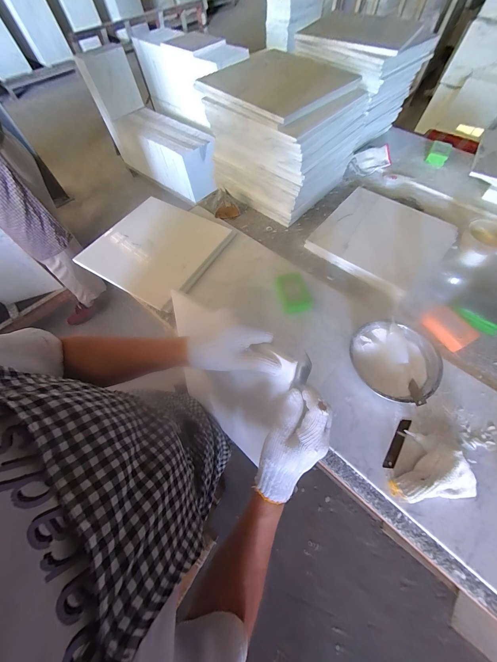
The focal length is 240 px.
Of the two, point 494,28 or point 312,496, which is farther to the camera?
point 494,28

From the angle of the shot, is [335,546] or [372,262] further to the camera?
[335,546]

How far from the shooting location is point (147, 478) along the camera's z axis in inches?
9.05

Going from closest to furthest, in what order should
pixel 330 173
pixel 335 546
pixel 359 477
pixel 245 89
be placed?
pixel 359 477 → pixel 245 89 → pixel 330 173 → pixel 335 546

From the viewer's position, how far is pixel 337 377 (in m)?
0.480

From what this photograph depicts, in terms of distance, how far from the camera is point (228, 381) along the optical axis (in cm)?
41.4

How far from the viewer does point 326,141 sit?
1.885 feet

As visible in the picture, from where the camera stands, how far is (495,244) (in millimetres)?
623

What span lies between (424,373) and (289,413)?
322 mm

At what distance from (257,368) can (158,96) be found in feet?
8.292

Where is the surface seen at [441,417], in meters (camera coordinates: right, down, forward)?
(0.360, 0.162, 0.440)

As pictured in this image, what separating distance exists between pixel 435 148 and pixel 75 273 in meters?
1.643

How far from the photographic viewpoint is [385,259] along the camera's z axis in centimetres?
62.1

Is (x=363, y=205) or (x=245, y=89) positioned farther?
(x=363, y=205)

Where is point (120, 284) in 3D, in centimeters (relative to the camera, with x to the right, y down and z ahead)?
(-31.0, -11.2, 57.3)

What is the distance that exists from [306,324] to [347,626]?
116.1 cm

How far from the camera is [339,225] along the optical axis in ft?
2.181

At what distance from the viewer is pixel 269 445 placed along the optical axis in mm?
295

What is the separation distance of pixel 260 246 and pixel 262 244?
1.9cm

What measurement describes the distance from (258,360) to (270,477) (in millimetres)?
143

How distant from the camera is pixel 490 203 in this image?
2.371 ft

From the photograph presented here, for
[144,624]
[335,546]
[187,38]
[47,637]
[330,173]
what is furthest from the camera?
[187,38]

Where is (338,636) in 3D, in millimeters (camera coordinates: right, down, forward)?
(327, 1107, 857)
